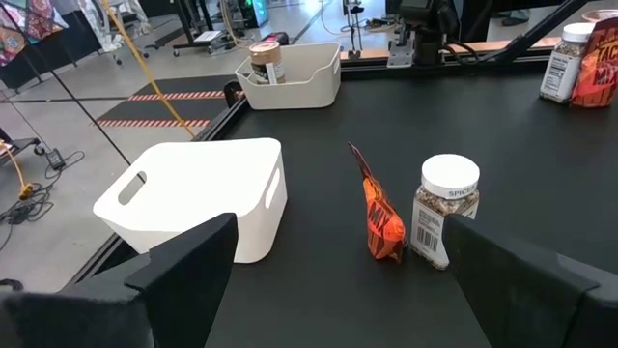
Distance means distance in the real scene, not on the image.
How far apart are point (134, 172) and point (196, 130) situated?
6.875ft

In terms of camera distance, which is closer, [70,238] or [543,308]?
[543,308]

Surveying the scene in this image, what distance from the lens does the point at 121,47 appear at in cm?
482.7

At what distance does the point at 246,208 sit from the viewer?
0.304 meters

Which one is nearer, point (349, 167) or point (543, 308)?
point (543, 308)

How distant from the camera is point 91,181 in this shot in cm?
213.8

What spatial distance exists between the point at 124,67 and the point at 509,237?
16.528ft

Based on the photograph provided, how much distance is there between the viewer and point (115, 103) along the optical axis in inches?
123.15

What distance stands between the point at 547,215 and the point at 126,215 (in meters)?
0.467

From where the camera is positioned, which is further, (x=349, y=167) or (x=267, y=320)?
(x=349, y=167)

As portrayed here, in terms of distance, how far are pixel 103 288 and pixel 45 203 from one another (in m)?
2.600

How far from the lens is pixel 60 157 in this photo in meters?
2.416

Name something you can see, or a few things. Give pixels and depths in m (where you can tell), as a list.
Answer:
- sachet (381, 217): 0.301 m
- jar (446, 207)

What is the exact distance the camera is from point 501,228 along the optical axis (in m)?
0.332

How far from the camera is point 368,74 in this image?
26.74 inches

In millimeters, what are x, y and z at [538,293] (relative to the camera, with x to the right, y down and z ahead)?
(49, 25, 67)

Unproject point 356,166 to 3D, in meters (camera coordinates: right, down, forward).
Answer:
(0.066, -0.015, 0.455)

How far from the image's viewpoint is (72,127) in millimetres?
2901
